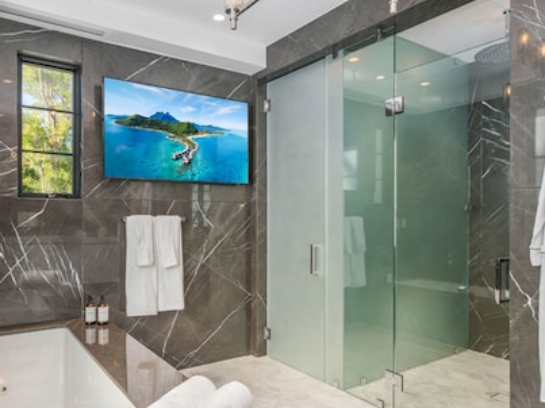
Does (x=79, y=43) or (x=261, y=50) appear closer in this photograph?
(x=79, y=43)

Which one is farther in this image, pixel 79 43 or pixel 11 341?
pixel 79 43

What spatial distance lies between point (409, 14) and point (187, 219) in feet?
6.96

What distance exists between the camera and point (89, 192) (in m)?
2.83

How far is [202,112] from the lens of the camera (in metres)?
3.35

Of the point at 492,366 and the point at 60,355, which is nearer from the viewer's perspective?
the point at 60,355

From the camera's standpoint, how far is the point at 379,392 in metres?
2.85

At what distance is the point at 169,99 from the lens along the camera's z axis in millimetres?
3173

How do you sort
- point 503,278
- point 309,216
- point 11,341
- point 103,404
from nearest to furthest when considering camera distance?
point 103,404
point 11,341
point 503,278
point 309,216

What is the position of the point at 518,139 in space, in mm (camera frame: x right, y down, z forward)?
(1166, -304, 2065)

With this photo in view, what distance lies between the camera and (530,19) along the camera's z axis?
201 centimetres

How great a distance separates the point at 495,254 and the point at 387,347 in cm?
107

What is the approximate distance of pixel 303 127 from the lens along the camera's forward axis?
3.40 meters

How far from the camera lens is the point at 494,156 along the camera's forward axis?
3185 millimetres

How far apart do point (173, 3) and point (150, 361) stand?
235 cm

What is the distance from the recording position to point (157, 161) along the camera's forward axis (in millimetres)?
3100

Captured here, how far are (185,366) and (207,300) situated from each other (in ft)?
1.87

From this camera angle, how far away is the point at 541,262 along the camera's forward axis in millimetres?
1906

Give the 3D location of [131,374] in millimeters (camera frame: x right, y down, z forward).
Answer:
(-680, 824, 1868)

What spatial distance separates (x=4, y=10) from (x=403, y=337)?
11.2ft

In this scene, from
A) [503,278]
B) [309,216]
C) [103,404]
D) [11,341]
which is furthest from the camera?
[309,216]

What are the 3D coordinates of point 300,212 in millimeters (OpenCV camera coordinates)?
(224, 76, 3403)

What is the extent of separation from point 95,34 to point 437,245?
9.62ft
